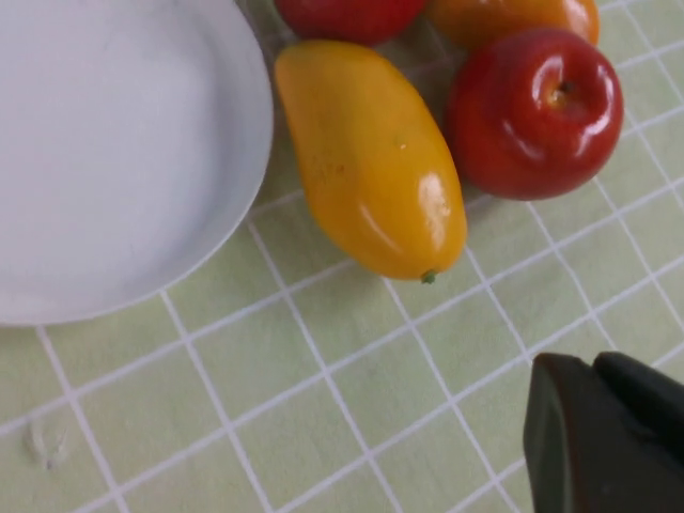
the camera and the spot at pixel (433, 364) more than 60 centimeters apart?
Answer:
no
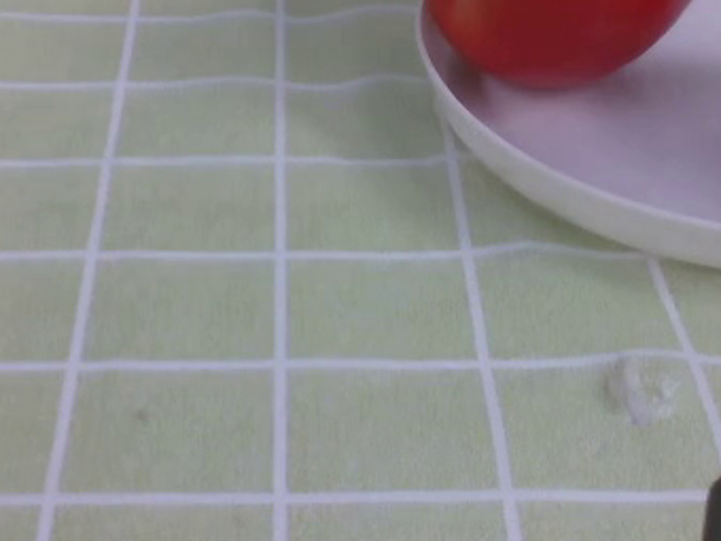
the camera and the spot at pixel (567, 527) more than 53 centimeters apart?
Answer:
no
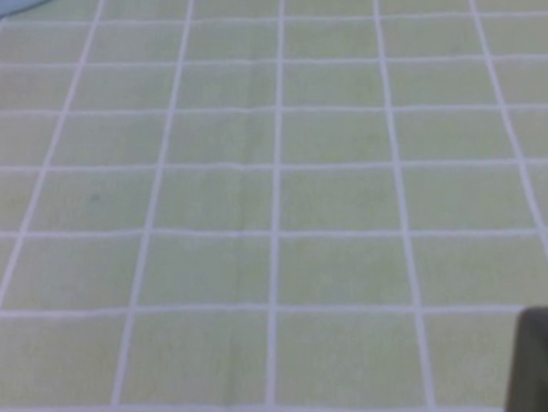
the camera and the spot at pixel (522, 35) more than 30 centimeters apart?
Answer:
yes
